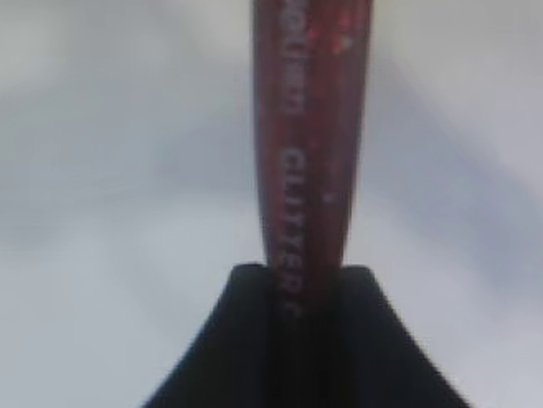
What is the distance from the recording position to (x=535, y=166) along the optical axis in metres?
0.471

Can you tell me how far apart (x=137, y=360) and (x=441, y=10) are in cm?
28.0

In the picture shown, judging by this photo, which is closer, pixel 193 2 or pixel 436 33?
pixel 193 2

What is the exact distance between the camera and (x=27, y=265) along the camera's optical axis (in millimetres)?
340

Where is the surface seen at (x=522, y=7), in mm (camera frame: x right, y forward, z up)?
(163, 516, 127)

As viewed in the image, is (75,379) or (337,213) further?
(75,379)

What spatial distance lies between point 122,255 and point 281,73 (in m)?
0.275

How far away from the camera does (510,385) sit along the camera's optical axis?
1.350 feet

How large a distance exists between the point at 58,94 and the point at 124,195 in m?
0.056

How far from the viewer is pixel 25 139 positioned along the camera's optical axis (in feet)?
1.172

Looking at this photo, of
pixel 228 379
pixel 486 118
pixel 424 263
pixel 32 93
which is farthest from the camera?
pixel 486 118

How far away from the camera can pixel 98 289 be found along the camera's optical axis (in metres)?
0.348

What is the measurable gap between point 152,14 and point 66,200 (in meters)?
0.110

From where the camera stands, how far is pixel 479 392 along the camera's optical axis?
40.3 centimetres

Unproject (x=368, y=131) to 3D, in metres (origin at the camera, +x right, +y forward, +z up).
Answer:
(0.052, 0.432, 0.039)

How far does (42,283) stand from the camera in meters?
0.340

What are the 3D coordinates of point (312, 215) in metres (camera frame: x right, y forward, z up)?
(0.005, 0.100, -0.001)

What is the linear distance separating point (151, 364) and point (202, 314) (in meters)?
0.030

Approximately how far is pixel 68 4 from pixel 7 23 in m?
0.032

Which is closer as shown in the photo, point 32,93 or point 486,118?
point 32,93

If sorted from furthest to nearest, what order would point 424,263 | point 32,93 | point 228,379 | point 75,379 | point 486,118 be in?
1. point 486,118
2. point 424,263
3. point 32,93
4. point 75,379
5. point 228,379

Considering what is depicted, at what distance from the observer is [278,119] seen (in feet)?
0.311

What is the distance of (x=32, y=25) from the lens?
377 millimetres
